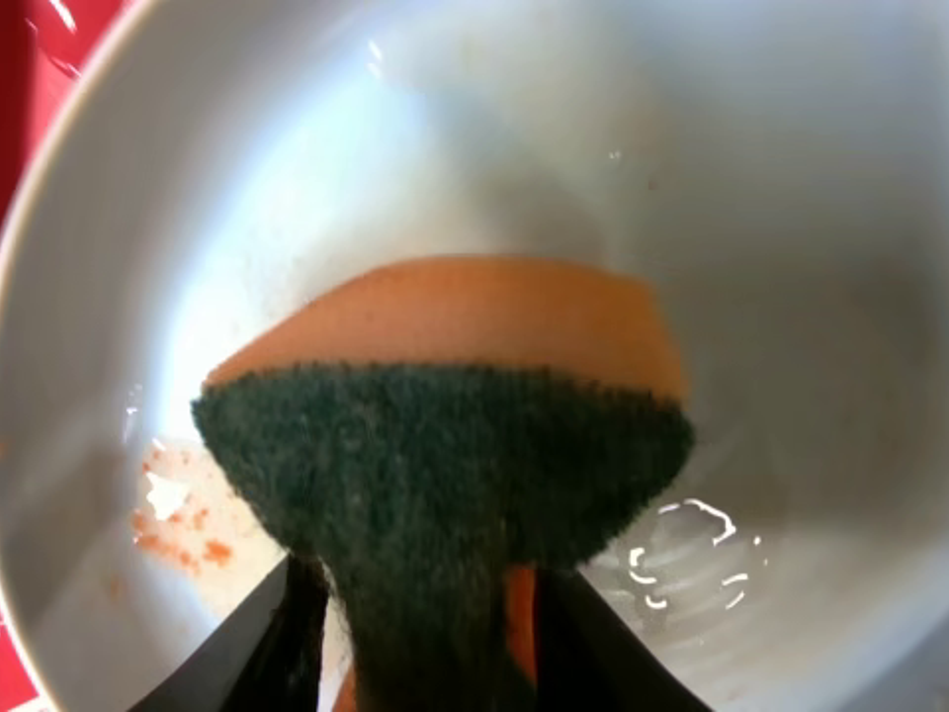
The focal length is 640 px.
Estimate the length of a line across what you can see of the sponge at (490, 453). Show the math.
Real size ≈ 5.7 cm
Edge pixels: (312, 557), (671, 349)
Size in pixels = √((671 - 312)² + (557 - 349)²) = 415 px
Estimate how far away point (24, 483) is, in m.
0.08
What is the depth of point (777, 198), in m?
0.09
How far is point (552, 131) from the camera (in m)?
0.08
